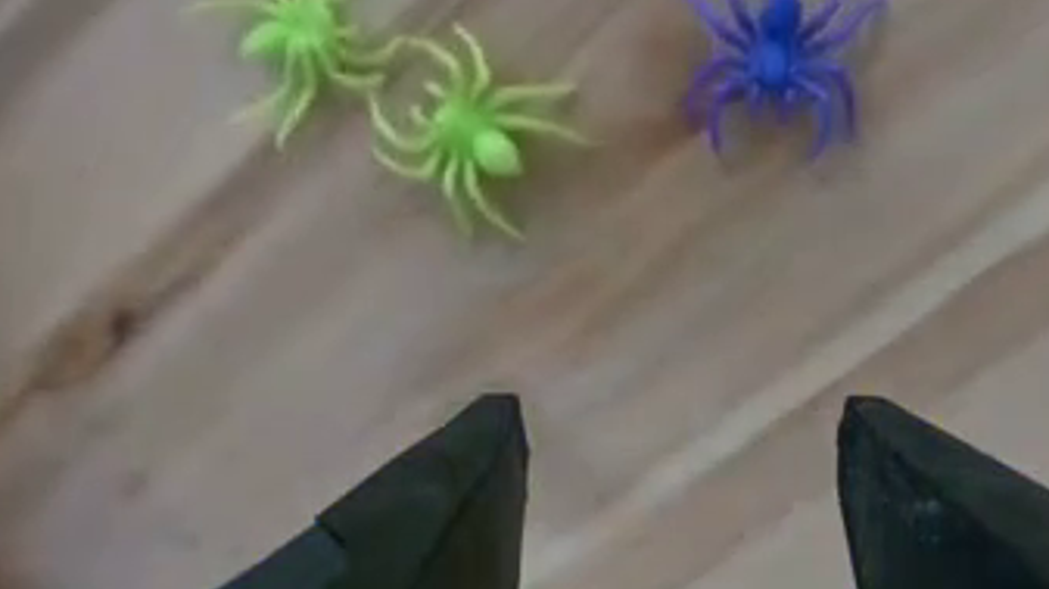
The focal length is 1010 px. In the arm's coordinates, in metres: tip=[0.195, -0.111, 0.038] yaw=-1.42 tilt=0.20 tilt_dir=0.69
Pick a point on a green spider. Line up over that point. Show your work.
Green spider: pixel (459, 144)
Going straight down, the gripper lands at: (701, 332)
Error right in the image ≈ -0.039 m
Error up in the image ≈ 0.030 m
Image right, in the arm's axes = (cos(yaw), sin(yaw)) = (cos(-1.42), sin(-1.42)) = (0.150, -0.989)
Image up, in the arm's axes = (-sin(yaw), cos(yaw)) = (0.989, 0.150)
Move = error right × image right + error up × image up = -0.039 × (0.150, -0.989) + 0.030 × (0.989, 0.150) = (0.024, 0.043) m
New position = tip + move = (0.195, -0.111) + (0.024, 0.043) = (0.219, -0.068) m
Distance to move = √(0.024² + 0.043²) = 0.049 m
Already lined up (within 0.02 m)? 0.049 ≥ 0.02, so no
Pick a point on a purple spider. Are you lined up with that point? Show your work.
Purple spider: pixel (776, 67)
Going straight down, the gripper lands at: (701, 332)
Error right in the image ≈ 0.011 m
Error up in the image ≈ 0.042 m
Image right, in the arm's axes = (cos(yaw), sin(yaw)) = (cos(-1.42), sin(-1.42)) = (0.150, -0.989)
Image up, in the arm's axes = (-sin(yaw), cos(yaw)) = (0.989, 0.150)
Move = error right × image right + error up × image up = 0.011 × (0.150, -0.989) + 0.042 × (0.989, 0.150) = (0.043, -0.005) m
New position = tip + move = (0.195, -0.111) + (0.043, -0.005) = (0.238, -0.116) m
Distance to move = √(0.043² + (-0.005)²) = 0.043 m
Lined up (within 0.02 m)? 0.043 ≥ 0.02, so no
